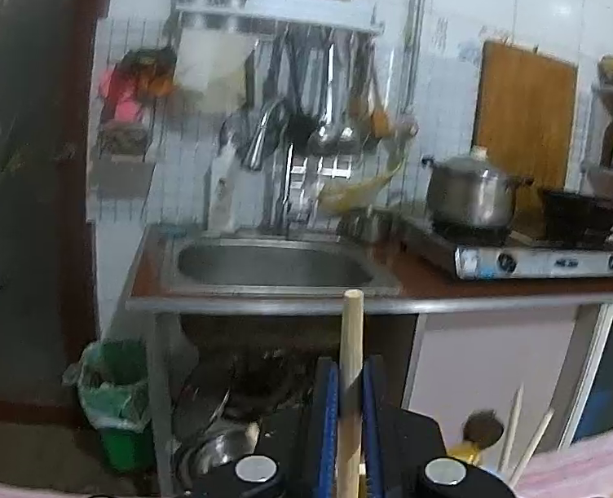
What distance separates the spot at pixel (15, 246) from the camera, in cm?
140.3 cm
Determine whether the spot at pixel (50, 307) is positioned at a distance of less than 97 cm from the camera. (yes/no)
no
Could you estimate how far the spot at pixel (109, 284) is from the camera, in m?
1.476 m
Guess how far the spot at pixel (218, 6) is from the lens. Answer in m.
1.240 m
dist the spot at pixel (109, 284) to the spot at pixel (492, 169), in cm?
116.0 cm
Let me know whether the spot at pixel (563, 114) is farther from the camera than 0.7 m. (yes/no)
yes
